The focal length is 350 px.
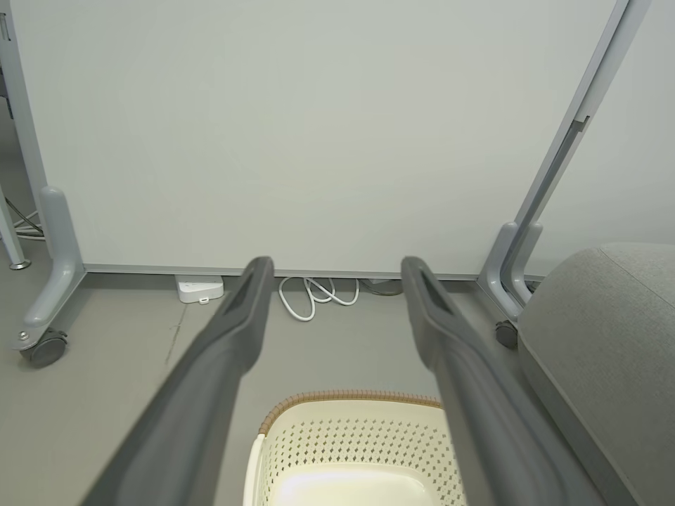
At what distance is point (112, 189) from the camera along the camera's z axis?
2.006 ft

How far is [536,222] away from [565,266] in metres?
0.266

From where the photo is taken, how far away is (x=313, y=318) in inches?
30.64

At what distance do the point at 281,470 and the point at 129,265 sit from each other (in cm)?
49.8

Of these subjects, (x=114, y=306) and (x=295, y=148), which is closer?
(x=295, y=148)

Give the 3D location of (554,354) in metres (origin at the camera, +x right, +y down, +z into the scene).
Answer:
(0.366, 0.172, 0.569)

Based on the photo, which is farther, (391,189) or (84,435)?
(391,189)

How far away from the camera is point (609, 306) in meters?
0.486

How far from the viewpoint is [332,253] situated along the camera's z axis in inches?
30.27

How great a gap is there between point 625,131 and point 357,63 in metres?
0.620

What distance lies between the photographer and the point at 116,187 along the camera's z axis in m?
0.611

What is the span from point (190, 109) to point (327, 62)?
23.6cm

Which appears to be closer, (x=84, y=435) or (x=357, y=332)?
(x=84, y=435)

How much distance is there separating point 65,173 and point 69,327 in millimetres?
289

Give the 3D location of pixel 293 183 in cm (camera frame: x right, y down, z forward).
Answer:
(-8.4, -13.5, 65.8)

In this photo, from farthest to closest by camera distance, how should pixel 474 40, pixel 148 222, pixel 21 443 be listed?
pixel 148 222, pixel 474 40, pixel 21 443

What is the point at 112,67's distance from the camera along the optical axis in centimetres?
50.5

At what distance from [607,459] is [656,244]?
0.360 metres

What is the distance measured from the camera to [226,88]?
547 millimetres

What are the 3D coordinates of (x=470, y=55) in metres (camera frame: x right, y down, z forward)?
(0.230, -0.343, 0.574)

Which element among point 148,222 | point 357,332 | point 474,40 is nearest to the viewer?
point 474,40

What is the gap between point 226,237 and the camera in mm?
702

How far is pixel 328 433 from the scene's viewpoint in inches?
18.81
